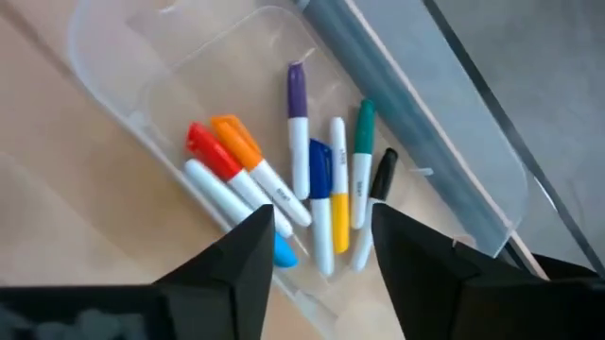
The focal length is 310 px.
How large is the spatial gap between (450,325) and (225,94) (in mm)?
168

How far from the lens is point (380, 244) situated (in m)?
0.110

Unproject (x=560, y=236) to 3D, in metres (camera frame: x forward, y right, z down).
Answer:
(1.778, 1.518, 0.392)

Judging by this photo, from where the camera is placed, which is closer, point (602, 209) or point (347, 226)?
point (347, 226)

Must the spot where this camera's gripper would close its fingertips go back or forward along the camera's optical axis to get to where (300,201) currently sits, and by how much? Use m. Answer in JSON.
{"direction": "forward", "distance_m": 0.094}

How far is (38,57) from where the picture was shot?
0.520 ft

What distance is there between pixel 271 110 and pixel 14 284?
0.163 m

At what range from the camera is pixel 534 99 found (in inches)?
68.48

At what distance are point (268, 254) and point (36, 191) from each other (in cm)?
14.1

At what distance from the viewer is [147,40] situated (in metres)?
0.177

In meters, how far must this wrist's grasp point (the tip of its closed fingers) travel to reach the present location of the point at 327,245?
0.101

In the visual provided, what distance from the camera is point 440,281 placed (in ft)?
0.231

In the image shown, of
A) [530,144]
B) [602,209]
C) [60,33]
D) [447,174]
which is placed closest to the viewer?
[60,33]

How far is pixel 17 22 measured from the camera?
6.17 inches

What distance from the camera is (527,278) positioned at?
6.2cm

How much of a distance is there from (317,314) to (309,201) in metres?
0.079

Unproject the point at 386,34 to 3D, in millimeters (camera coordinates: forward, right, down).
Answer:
(213, 60, -94)

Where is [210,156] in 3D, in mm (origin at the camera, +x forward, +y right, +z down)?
(177, -52, -8)

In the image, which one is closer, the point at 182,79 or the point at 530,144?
the point at 182,79

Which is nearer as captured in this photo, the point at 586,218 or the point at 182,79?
the point at 182,79

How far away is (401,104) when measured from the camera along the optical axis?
8.73 inches

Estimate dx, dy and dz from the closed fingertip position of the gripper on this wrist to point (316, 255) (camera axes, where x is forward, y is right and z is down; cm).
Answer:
(9.8, 0.0, 3.9)

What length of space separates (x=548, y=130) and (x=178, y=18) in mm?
2213

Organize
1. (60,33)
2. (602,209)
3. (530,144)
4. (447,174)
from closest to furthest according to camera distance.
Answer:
(60,33) → (447,174) → (530,144) → (602,209)

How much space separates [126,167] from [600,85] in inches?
109.97

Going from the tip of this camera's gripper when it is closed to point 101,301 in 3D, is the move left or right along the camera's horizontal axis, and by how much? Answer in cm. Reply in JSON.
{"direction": "left", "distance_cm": 3.3}

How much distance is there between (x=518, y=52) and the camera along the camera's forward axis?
5.511 ft
